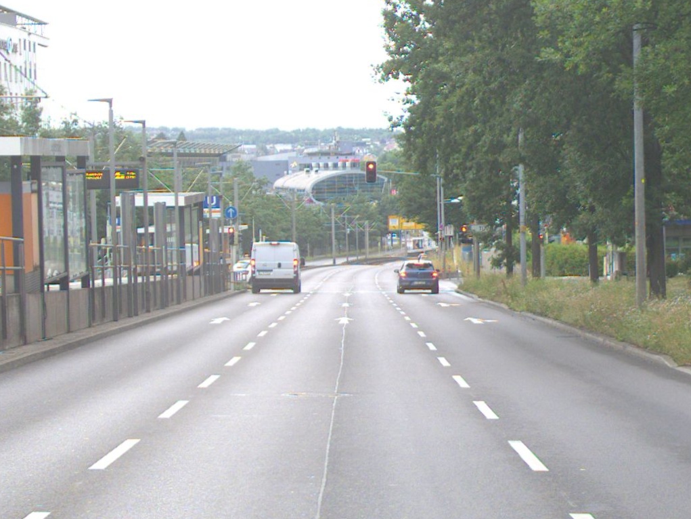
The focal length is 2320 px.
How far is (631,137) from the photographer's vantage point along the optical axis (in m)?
47.7

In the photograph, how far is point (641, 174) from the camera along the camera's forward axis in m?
46.7

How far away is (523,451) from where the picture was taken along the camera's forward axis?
759 inches

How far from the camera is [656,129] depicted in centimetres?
4372

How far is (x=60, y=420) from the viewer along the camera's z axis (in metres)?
22.8

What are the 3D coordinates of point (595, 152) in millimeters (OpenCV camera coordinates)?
(5201, -2200, 48305)

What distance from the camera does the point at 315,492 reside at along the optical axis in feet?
51.9

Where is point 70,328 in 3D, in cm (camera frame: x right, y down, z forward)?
(-498, 124, 4211)

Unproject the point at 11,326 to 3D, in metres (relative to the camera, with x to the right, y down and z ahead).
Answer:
(-5.08, 1.02, 35.40)

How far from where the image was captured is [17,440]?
65.7 feet

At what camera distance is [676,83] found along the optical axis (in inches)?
1442

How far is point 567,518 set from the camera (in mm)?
14413
